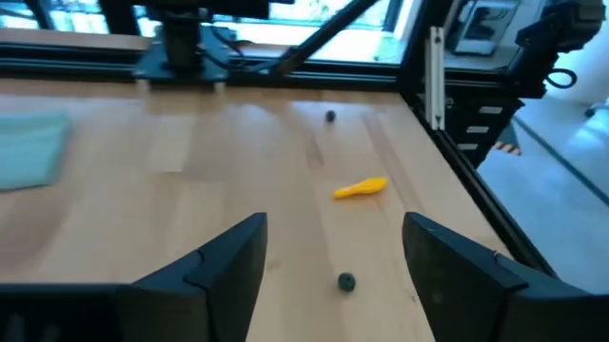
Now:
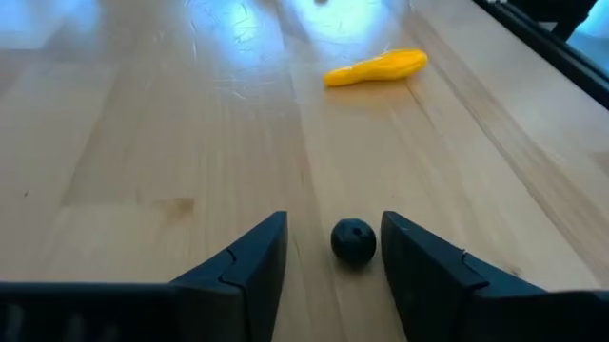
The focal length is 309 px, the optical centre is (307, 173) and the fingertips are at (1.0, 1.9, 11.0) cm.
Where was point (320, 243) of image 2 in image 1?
[332, 283]
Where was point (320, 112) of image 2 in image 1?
[331, 214]
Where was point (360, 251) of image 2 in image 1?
[349, 286]
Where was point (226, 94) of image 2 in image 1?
[285, 198]
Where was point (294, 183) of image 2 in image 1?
[320, 253]
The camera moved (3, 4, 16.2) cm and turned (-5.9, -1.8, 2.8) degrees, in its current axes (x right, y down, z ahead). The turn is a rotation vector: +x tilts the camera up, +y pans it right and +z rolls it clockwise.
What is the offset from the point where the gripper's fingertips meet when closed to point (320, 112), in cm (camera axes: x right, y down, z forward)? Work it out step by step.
In image 1: (331, 214)
Lens distortion: small
Corrected for the turn = (331, 214) rotated by (5.9, 1.8, -2.8) degrees = (342, 181)
Shift in y = 181 - 112 = 69 px
Pixels from centre = 181 - 173 = 8 px
Depth = (focal length * move down - pixels from centre * move ahead) / shift = (309 * 4 - 8 * 16.2) / 69 = (1236 - 129.6) / 69 = 1106.4 / 69 = 16.0 cm
Right of the camera = (x - centre x) * depth / focal length = (320 - 307) * 16.0 / 309 = 0.7 cm
Down from the camera = (y - centre y) * depth / focal length = (112 - 173) * 16.0 / 309 = -3.2 cm
Offset = (right, down, depth) - fingertips = (0.7, -3.2, 16.0) - (1.0, 1.9, 11.0) = (-0.3, -5.1, 5.0) cm
Between the fingers? no
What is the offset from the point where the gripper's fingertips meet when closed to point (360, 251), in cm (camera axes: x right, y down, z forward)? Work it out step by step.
In image 1: (349, 286)
Lens distortion: small
Corrected for the turn = (349, 286) rotated by (5.9, 1.8, -2.8) degrees = (362, 249)
Shift in x = 362 - 360 = 2 px, too small to triangulate
Depth ≈ 10.0 cm
Right of the camera = (x - centre x) * depth / focal length = (360 - 307) * 10.0 / 309 = 1.7 cm
Down from the camera = (y - centre y) * depth / focal length = (251 - 173) * 10.0 / 309 = 2.5 cm
Offset = (right, down, depth) - fingertips = (1.7, 2.5, 10.0) - (1.0, 1.9, 11.0) = (0.7, 0.6, -1.0) cm
Between the fingers? yes
